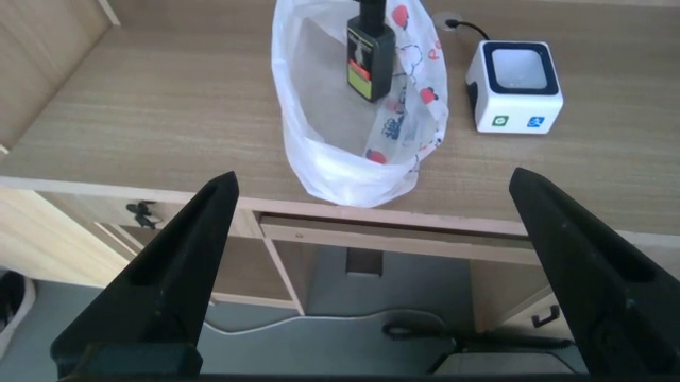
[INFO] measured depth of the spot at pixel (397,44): 47.7 cm.
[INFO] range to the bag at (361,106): 48.8 cm.
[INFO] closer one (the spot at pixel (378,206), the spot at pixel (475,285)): The spot at pixel (378,206).
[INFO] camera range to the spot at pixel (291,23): 44.6 cm.
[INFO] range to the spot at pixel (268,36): 58.5 cm.
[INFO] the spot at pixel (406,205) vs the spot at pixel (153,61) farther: The spot at pixel (153,61).
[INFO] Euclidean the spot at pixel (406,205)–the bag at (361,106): 16.6 cm.
